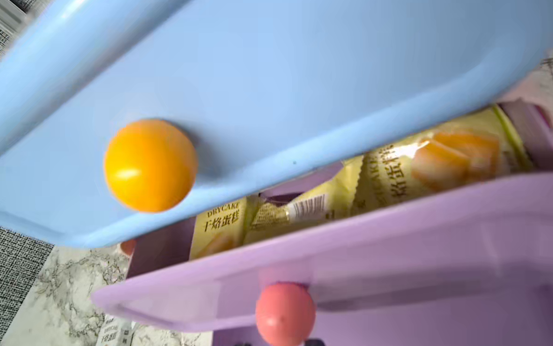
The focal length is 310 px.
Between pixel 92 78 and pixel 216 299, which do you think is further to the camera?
pixel 216 299

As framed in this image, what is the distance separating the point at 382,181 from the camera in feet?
0.380

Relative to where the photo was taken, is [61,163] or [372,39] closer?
[372,39]

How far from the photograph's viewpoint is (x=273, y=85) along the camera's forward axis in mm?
73

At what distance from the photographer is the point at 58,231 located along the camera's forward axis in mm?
129

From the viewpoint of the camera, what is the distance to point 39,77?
7.5cm

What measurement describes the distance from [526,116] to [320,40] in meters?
0.077

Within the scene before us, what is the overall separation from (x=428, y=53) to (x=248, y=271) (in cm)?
8.2

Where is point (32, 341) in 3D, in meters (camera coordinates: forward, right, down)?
(0.460, -0.368, 0.238)

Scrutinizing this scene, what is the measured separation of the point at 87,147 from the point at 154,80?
0.034 metres

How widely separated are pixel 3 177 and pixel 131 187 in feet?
0.205

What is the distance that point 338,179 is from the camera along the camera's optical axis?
0.122 metres

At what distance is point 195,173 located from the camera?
0.277 feet

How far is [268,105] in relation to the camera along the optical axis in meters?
0.077

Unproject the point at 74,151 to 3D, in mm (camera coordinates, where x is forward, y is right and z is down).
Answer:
(93, -60, -6)

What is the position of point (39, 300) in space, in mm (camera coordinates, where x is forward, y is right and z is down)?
(516, -399, 200)

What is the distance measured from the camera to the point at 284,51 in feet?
0.219

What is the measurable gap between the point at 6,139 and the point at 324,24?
9.4 centimetres

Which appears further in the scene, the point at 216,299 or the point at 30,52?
the point at 216,299

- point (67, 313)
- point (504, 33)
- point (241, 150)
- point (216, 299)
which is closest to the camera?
point (504, 33)

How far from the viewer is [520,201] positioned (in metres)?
0.069

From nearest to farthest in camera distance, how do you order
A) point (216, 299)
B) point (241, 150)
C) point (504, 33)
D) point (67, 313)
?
point (504, 33) < point (241, 150) < point (216, 299) < point (67, 313)

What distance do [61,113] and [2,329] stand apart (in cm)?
72.7
